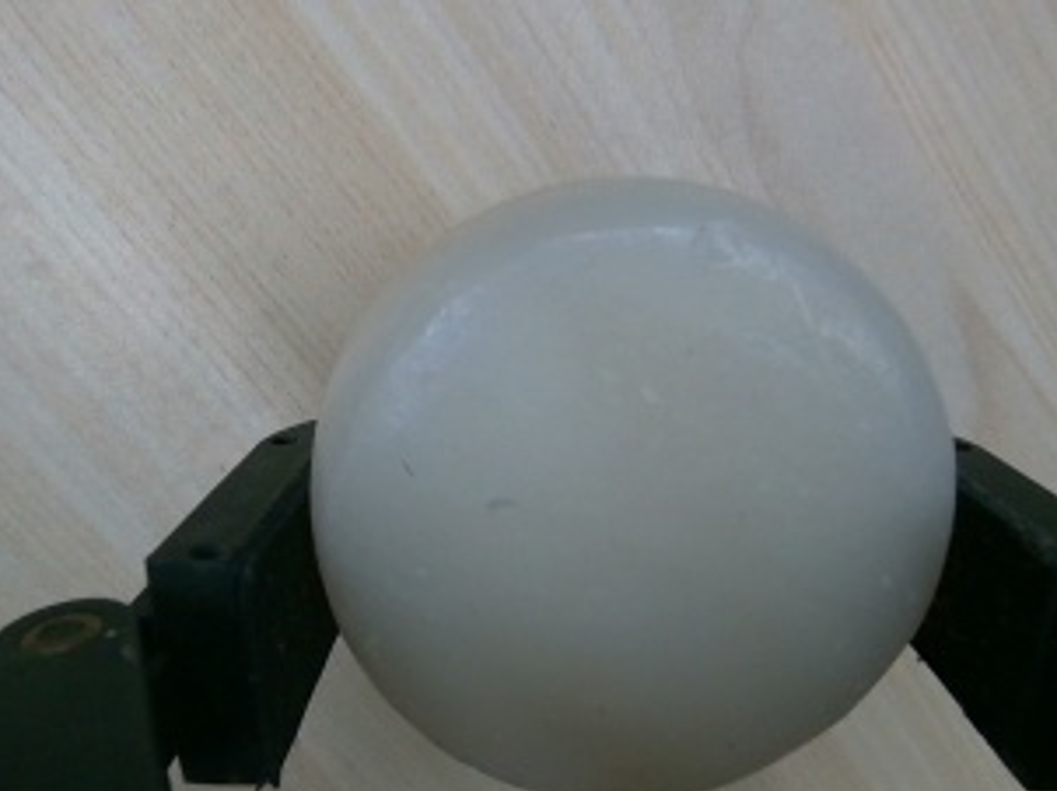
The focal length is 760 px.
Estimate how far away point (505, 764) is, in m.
0.082
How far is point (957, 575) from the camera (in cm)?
8.3
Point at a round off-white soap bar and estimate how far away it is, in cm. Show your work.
Pixel: (631, 488)
Opposite edges: (403, 714), (851, 266)
Apparent size = √((851 − 403)² + (714 − 266)²) = 634 px
Physical size ≈ 6.5 cm
Distance from the camera = focal length × physical size / apparent size = 760 × 6.5 / 634 = 7.8 cm
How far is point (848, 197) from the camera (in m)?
0.137
